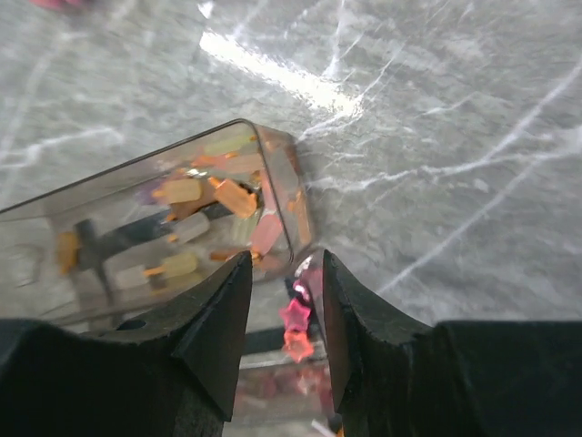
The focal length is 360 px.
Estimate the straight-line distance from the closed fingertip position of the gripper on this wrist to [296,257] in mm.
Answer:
79

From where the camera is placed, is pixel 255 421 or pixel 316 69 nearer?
pixel 316 69

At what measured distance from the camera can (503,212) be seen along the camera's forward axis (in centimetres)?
20.2

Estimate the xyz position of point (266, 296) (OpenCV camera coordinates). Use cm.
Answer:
(-2.2, 5.6, 25.2)

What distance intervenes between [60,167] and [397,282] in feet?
0.898

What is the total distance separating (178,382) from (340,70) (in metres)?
0.196

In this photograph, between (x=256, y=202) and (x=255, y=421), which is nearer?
(x=256, y=202)

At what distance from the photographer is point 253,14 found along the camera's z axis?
0.223 m

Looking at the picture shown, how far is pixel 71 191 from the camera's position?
0.284 m

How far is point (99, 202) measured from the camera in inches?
10.99

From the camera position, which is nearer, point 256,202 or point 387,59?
point 387,59

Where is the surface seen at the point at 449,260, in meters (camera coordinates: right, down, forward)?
(0.091, 0.027, 0.215)

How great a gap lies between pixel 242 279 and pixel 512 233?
0.162m

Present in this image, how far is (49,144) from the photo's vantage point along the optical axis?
285 mm

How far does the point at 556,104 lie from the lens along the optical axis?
0.186 metres

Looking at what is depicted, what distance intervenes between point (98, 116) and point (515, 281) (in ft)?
1.000

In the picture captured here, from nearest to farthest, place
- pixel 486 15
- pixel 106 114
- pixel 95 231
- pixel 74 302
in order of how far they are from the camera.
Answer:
1. pixel 486 15
2. pixel 106 114
3. pixel 95 231
4. pixel 74 302

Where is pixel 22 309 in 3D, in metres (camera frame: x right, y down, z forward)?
(-0.254, 0.085, 0.326)

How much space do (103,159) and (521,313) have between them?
0.305 m

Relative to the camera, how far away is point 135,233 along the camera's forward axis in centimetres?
27.4

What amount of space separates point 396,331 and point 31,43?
1.119 ft

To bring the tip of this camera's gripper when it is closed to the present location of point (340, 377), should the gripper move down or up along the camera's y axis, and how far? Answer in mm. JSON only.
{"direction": "down", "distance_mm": 19}

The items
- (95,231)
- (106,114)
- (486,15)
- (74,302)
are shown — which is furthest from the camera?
(74,302)

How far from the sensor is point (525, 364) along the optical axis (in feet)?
0.102

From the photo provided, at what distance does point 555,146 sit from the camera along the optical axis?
0.190 meters

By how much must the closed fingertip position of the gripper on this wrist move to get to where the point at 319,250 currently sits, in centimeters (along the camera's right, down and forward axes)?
(2.0, 0.4, 8.7)

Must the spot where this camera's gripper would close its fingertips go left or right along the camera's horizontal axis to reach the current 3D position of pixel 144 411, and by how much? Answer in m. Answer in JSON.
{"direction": "left", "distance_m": 0.019}
